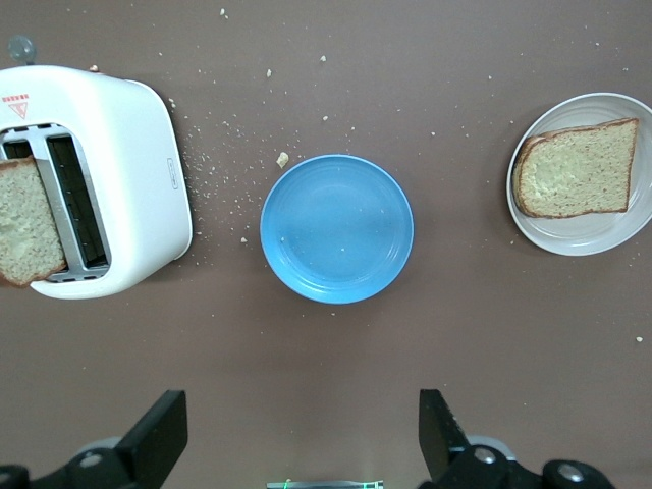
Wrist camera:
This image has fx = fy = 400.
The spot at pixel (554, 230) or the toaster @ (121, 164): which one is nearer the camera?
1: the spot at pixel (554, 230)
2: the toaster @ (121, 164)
2
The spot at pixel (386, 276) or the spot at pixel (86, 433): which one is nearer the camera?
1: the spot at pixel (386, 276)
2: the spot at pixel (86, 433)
1
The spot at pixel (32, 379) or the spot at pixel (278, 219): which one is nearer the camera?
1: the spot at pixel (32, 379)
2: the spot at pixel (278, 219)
2
